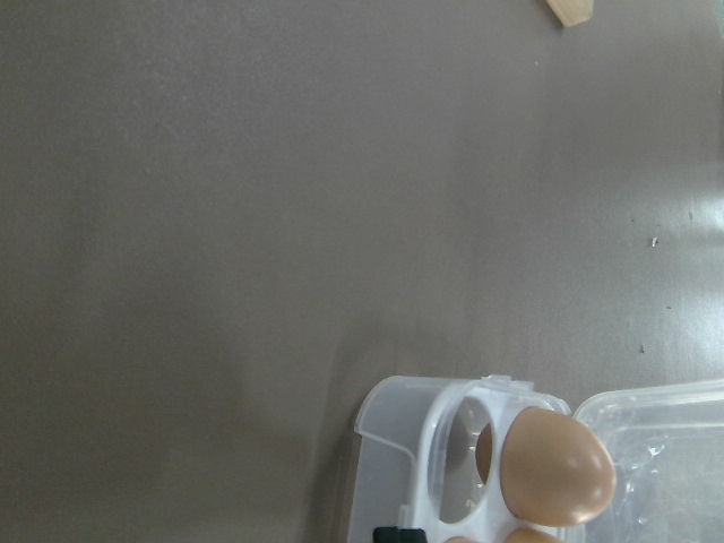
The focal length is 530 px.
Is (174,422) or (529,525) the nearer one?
(174,422)

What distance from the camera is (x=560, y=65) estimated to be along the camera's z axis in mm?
314

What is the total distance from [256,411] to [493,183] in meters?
0.163

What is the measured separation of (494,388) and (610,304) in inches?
7.94

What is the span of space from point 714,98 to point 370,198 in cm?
58.6

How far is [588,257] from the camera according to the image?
0.336 meters

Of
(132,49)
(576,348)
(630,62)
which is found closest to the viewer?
(132,49)

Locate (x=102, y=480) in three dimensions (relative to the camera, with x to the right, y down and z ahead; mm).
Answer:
(-64, 50, 128)

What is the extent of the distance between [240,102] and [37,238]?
2.73 inches

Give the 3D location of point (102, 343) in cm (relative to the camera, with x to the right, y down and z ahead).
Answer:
(-6.4, 1.7, 12.9)

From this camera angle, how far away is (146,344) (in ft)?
0.449

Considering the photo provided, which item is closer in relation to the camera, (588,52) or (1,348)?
(1,348)

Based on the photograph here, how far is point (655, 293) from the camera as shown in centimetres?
42.5

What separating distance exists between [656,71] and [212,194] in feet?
1.451

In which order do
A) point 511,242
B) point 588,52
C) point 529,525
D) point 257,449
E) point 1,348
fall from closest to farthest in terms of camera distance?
point 1,348, point 257,449, point 529,525, point 511,242, point 588,52

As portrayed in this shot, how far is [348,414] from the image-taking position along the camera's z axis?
186 mm

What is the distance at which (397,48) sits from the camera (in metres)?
0.210

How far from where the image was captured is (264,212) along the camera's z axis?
16.4cm

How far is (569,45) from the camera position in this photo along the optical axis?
1.064 ft

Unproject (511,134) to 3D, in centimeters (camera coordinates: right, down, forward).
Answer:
(7.7, -7.2, 27.1)

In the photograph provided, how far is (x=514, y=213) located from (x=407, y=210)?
0.084m

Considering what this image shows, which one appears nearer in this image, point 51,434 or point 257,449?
point 51,434

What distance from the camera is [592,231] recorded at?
340 mm
